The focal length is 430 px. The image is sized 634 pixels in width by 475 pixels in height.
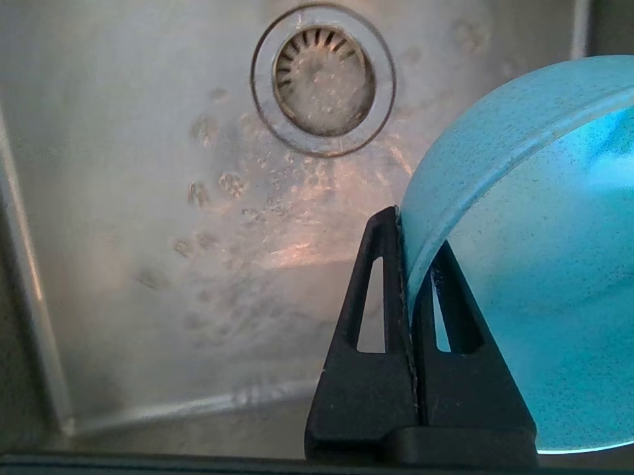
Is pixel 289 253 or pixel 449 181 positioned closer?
pixel 449 181

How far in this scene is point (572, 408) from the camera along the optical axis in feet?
0.420

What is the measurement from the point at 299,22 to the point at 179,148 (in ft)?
0.435

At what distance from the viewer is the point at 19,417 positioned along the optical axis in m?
0.317

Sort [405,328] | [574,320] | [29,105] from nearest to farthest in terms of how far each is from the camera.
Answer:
[405,328] → [574,320] → [29,105]

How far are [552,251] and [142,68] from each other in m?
0.298

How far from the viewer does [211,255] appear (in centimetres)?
36.1

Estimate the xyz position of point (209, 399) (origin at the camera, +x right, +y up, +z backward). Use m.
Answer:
(-0.093, -0.141, -0.381)

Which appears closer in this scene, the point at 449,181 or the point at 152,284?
the point at 449,181

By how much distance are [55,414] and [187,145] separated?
0.238 metres

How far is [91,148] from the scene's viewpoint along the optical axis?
1.063ft

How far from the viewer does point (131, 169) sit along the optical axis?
333 mm

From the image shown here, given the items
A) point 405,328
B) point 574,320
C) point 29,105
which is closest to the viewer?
point 405,328

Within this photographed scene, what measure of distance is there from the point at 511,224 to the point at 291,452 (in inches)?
10.96

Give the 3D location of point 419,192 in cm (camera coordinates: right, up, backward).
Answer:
(2.6, 1.1, -10.6)

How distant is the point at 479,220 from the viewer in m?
0.145

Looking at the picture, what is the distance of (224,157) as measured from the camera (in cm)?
34.5

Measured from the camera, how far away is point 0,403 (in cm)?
29.9

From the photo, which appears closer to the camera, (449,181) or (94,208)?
(449,181)

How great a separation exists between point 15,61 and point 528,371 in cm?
35.6

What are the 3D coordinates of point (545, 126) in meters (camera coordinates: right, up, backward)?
(0.043, 0.021, -0.076)

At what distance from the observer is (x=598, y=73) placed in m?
0.084

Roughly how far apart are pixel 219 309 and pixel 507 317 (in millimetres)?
270
